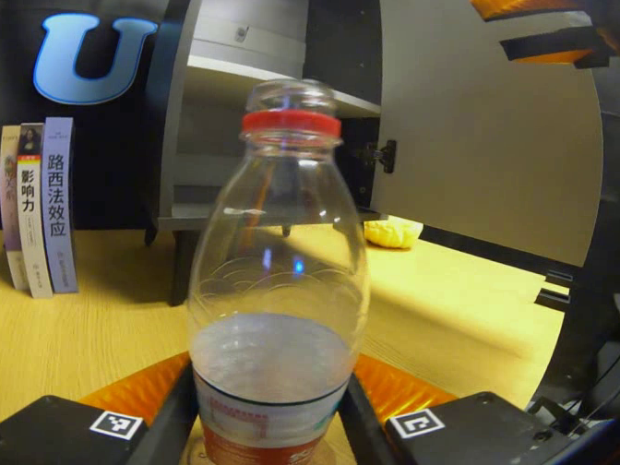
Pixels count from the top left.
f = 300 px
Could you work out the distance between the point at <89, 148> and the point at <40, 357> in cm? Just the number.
54.8

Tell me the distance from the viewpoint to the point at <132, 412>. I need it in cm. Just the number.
6.8

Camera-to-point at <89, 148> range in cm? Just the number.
50.5

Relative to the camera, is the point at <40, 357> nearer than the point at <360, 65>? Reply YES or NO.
YES

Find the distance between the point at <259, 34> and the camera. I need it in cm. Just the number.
53.3

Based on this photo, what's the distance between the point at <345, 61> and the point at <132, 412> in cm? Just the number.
67.1

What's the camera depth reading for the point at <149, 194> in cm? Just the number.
34.2

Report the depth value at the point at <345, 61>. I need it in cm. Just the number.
52.1

